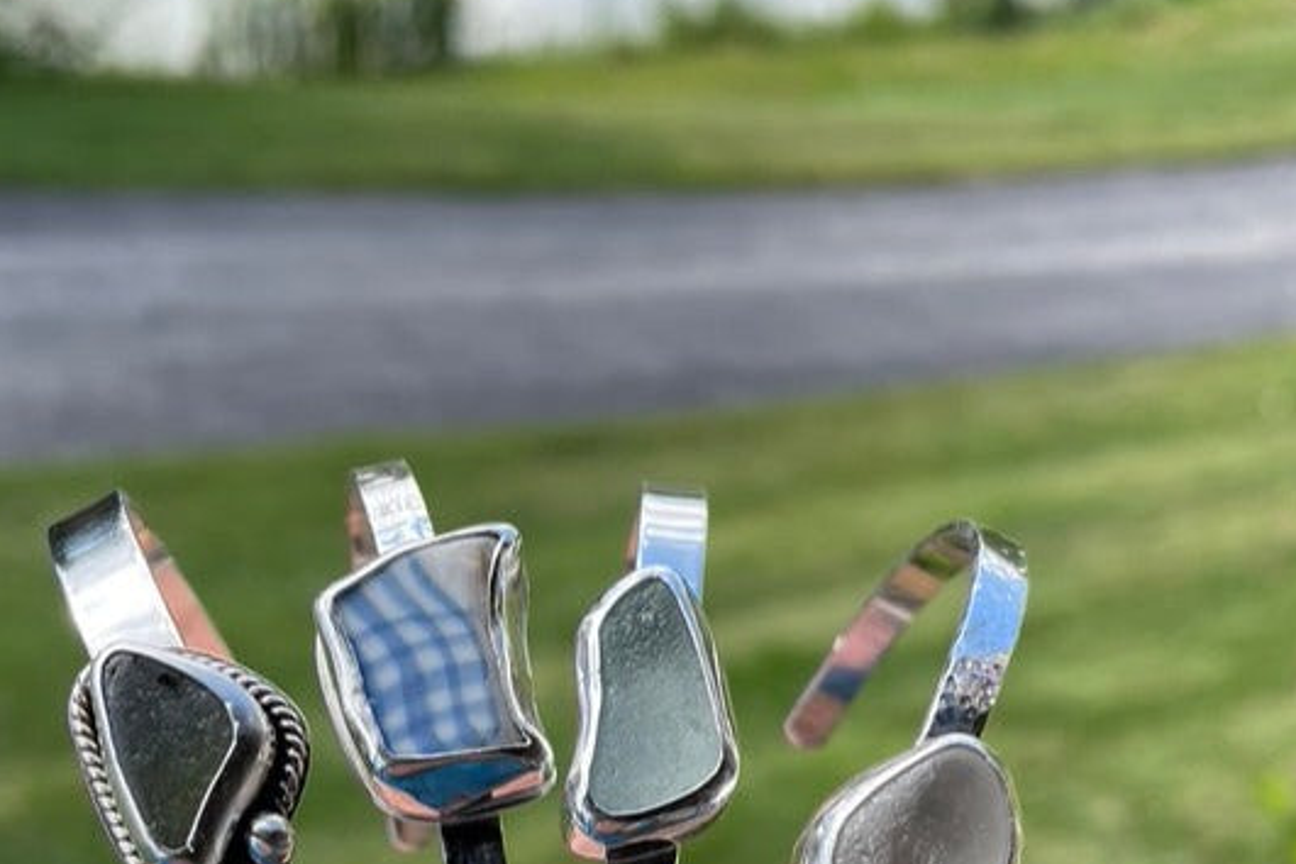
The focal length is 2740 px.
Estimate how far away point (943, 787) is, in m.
0.251
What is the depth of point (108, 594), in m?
0.258
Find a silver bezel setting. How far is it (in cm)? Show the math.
Location: (421, 772)
Opposite edges: (430, 540), (445, 821)
Span in pixels = sqrt((445 - 430)^2 + (821 - 540)^2) = 281 px
True span ≈ 2.5 cm
Depth = focal length * true span / span in pixels = 2740 * 2.5 / 281 = 24.4 cm
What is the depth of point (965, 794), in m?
0.252
